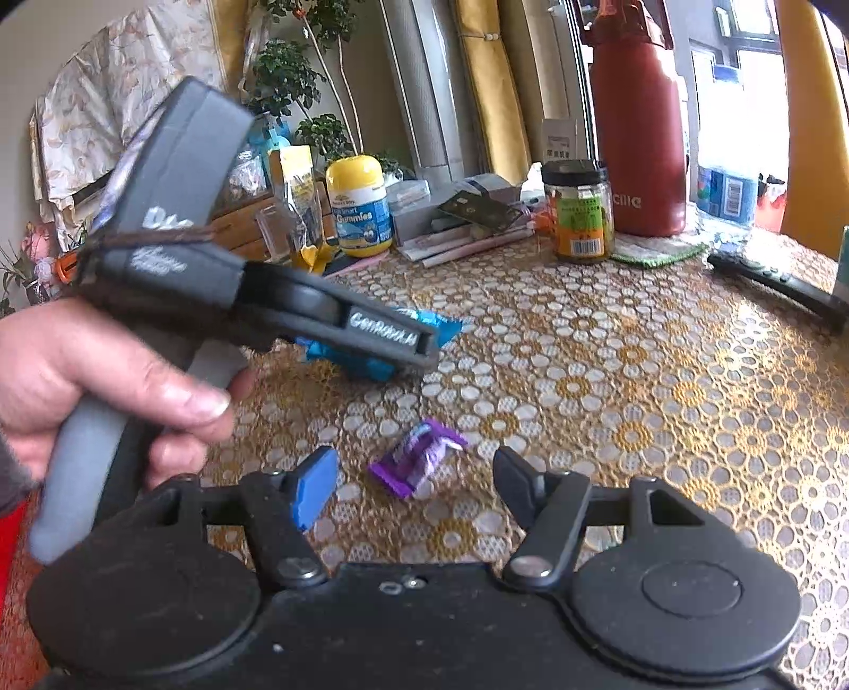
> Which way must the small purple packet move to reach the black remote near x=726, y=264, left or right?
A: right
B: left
A
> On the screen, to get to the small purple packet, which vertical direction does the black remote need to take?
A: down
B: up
A
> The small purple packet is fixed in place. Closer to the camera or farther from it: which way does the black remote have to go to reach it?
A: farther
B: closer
B
